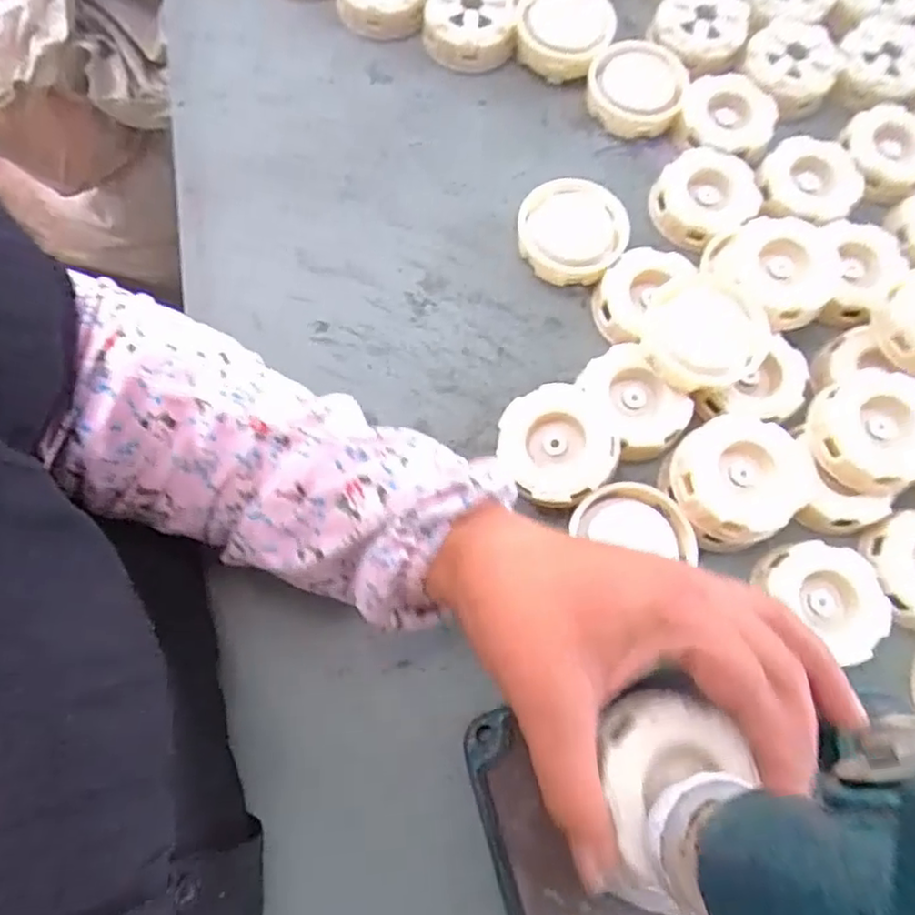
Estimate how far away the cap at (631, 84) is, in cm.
44.7
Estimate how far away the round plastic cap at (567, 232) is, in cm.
40.1
